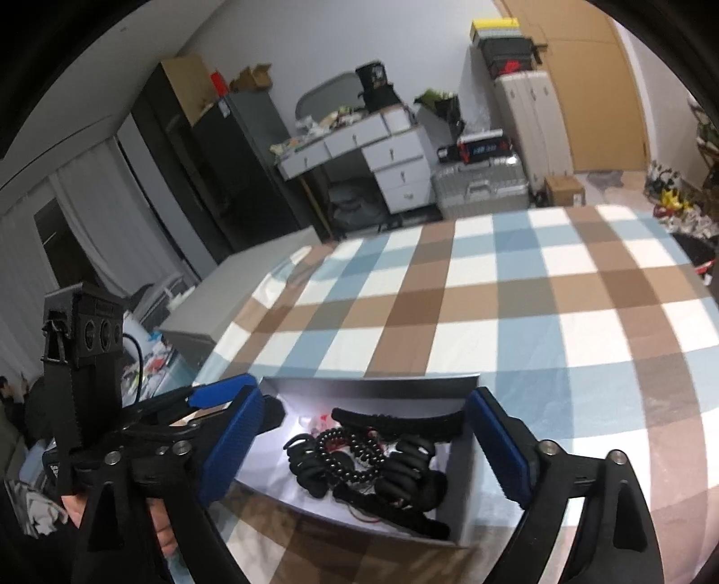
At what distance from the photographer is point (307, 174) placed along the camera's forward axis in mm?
1872

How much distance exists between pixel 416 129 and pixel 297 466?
1649 mm

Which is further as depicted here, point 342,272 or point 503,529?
point 342,272

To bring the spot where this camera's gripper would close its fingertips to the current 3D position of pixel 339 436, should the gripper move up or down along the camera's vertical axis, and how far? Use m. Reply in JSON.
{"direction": "down", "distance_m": 0.054}

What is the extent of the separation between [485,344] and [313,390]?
157mm

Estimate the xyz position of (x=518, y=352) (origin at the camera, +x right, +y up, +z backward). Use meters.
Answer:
(0.132, -0.035, -0.215)

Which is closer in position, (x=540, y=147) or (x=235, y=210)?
(x=540, y=147)

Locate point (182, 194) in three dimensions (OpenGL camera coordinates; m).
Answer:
(-1.830, 1.164, -2.117)

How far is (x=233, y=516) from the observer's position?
7.38 inches

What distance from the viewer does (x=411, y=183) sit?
1.50m

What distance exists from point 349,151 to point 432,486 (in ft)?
5.57

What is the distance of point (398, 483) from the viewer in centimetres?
13.2

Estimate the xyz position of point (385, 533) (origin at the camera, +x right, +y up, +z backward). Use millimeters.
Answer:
(9, -103, -98)

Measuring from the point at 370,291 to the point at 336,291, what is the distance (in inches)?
2.71

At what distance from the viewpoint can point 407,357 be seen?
268 millimetres

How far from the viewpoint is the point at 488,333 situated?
0.807ft

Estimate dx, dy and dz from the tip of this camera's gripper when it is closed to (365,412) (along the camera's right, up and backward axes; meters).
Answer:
(-0.003, -0.044, -0.082)

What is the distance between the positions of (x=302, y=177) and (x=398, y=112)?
2.740 ft

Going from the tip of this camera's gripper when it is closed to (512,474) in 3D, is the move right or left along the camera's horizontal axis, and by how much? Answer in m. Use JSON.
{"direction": "right", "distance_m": 0.043}

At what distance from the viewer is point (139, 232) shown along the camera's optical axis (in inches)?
91.36

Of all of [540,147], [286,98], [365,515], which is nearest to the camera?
[365,515]

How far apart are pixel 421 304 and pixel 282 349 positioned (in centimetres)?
19.7

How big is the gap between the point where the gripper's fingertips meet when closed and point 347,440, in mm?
79

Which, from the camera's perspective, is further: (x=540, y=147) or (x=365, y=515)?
(x=540, y=147)

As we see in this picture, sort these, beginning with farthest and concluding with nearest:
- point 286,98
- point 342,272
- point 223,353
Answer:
1. point 286,98
2. point 342,272
3. point 223,353

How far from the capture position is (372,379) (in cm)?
17.8

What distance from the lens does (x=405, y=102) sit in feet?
4.92
